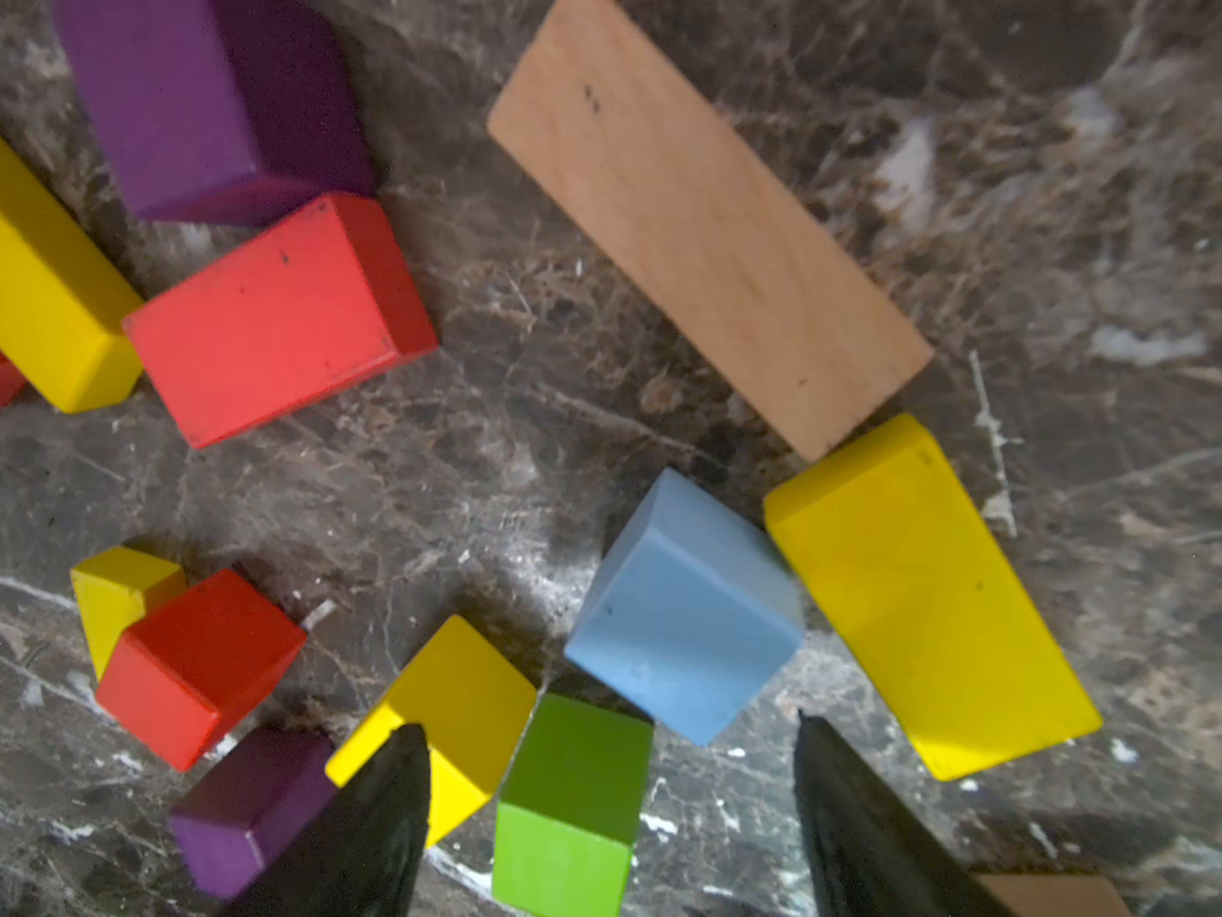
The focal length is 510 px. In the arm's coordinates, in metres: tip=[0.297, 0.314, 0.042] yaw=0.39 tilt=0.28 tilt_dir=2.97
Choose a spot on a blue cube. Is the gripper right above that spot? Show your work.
Blue cube: pixel (683, 612)
Spot straight below the gripper: (644, 641)
Offset right in the picture ≈ 0.011 m
Offset up in the picture ≈ 0.029 m
Picture right, in the arm's axes = (cos(yaw), sin(yaw)) = (cos(0.39), sin(0.39)) = (0.925, 0.380)
Picture up, in the arm's axes = (-sin(yaw), cos(yaw)) = (-0.380, 0.925)
Move = offset right * picture right + offset up * picture up = 0.011 * (0.925, 0.380) + 0.029 * (-0.380, 0.925) = (-0.001, 0.031) m
Target = tip + move = (0.297, 0.314) + (-0.001, 0.031) = (0.296, 0.345) m
Distance to move = sqrt((-0.001)^2 + 0.031^2) = 0.031 m
Lined up (within 0.02 m)? 0.031 >= 0.02, so no
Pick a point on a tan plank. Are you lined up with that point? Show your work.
Tan plank: pixel (707, 224)
Spot straight below the gripper: (644, 641)
Offset right in the picture ≈ 0.011 m
Offset up in the picture ≈ 0.084 m
Picture right, in the arm's axes = (cos(yaw), sin(yaw)) = (cos(0.39), sin(0.39)) = (0.925, 0.380)
Picture up, in the arm's axes = (-sin(yaw), cos(yaw)) = (-0.380, 0.925)
Move = offset right * picture right + offset up * picture up = 0.011 * (0.925, 0.380) + 0.084 * (-0.380, 0.925) = (-0.022, 0.082) m
Target = tip + move = (0.297, 0.314) + (-0.022, 0.082) = (0.275, 0.396) m
Distance to move = sqrt((-0.022)^2 + 0.082^2) = 0.085 m
Lined up (within 0.02 m)? 0.085 >= 0.02, so no
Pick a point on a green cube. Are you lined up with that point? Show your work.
Green cube: pixel (570, 793)
Spot straight below the gripper: (644, 641)
Offset right in the picture ≈ -0.011 m
Offset up in the picture ≈ -0.022 m
Picture right, in the arm's axes = (cos(yaw), sin(yaw)) = (cos(0.39), sin(0.39)) = (0.925, 0.380)
Picture up, in the arm's axes = (-sin(yaw), cos(yaw)) = (-0.380, 0.925)
Move = offset right * picture right + offset up * picture up = -0.011 * (0.925, 0.380) + (-0.022) * (-0.380, 0.925) = (-0.002, -0.025) m
Target = tip + move = (0.297, 0.314) + (-0.002, -0.025) = (0.295, 0.289) m
Distance to move = sqrt((-0.002)^2 + (-0.025)^2) = 0.025 m
Lined up (within 0.02 m)? 0.025 >= 0.02, so no
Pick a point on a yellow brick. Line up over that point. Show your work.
Yellow brick: pixel (927, 594)
Spot straight below the gripper: (644, 641)
Offset right in the picture ≈ 0.052 m
Offset up in the picture ≈ 0.028 m
Picture right, in the arm's axes = (cos(yaw), sin(yaw)) = (cos(0.39), sin(0.39)) = (0.925, 0.380)
Picture up, in the arm's axes = (-sin(yaw), cos(yaw)) = (-0.380, 0.925)
Move = offset right * picture right + offset up * picture up = 0.052 * (0.925, 0.380) + 0.028 * (-0.380, 0.925) = (0.037, 0.046) m
Target = tip + move = (0.297, 0.314) + (0.037, 0.046) = (0.334, 0.360) m
Distance to move = sqrt(0.037^2 + 0.046^2) = 0.059 m
Lined up before moving (within 0.02 m)? 0.059 >= 0.02, so no
